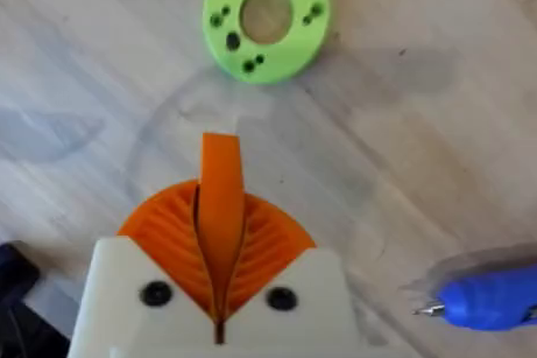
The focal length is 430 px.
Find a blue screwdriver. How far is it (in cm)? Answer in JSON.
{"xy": [511, 296], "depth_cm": 32.0}
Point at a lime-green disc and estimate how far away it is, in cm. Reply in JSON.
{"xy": [267, 29], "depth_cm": 31.2}
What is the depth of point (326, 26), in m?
0.29
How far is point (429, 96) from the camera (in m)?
0.32
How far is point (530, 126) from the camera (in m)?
0.32
